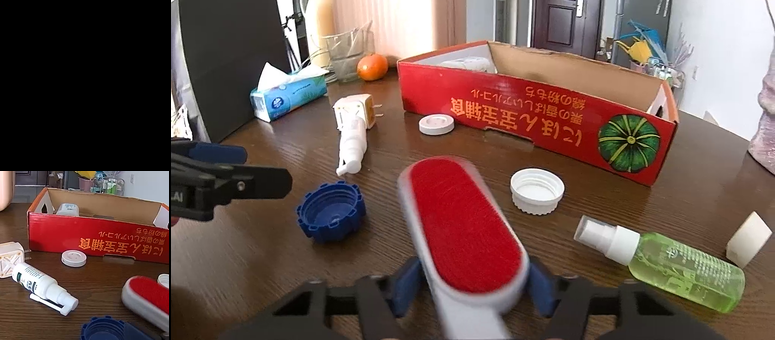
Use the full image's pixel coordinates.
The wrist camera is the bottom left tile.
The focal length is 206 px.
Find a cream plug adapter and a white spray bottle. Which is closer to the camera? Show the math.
Cream plug adapter: pixel (7, 259), depth ≈ 27.6 cm
White spray bottle: pixel (44, 287), depth ≈ 24.2 cm
Comparison: 24.2 < 27.6
Answer: white spray bottle
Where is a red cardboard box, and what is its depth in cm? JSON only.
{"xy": [115, 243], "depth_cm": 33.5}
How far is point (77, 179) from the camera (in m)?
2.776
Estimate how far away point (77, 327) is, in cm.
22.2
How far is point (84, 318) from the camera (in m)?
0.234
